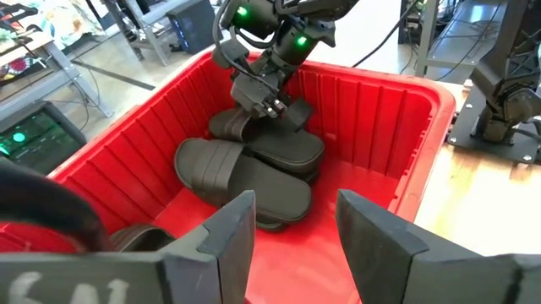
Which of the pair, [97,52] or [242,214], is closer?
[242,214]

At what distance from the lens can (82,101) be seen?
2830mm

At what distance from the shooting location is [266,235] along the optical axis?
19.08 inches

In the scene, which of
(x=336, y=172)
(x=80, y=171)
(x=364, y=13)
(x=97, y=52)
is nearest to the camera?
(x=80, y=171)

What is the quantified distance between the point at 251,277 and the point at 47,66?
2.88 m

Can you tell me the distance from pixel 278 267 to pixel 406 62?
2223 millimetres

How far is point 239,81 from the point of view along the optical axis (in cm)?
38.9

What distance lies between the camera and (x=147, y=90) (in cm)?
293.9

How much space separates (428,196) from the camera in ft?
1.54

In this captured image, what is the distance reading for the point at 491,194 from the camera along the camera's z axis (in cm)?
44.4

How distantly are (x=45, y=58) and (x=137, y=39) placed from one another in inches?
53.05

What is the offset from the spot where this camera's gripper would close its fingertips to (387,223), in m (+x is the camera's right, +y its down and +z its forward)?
(0.021, -0.001, -0.036)

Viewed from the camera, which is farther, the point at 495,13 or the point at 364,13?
the point at 364,13

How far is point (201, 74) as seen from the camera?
0.53m

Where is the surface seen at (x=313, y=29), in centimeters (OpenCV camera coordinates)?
(5.3, -16.1, 35.2)

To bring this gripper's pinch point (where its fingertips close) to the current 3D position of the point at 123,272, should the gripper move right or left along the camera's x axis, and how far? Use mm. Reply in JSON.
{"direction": "left", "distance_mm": 29}

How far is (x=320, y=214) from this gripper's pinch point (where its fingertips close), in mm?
392

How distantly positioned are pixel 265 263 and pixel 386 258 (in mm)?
416

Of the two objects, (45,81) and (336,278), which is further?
(45,81)

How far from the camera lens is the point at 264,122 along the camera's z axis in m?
0.52

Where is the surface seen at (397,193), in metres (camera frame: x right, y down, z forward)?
(0.123, 0.038, 0.268)

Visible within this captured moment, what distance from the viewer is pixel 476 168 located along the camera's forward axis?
0.48 m

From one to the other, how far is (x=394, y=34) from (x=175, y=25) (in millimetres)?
2325

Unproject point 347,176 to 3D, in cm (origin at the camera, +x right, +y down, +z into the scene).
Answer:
(14.4, 4.1, 52.1)

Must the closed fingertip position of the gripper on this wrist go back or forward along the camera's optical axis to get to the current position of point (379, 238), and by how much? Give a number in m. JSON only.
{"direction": "back", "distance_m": 0.039}

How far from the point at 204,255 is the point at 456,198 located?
0.51m

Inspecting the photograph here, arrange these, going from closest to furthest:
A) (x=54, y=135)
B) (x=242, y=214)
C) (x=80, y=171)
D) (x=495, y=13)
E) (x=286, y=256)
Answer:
(x=242, y=214) → (x=80, y=171) → (x=286, y=256) → (x=495, y=13) → (x=54, y=135)
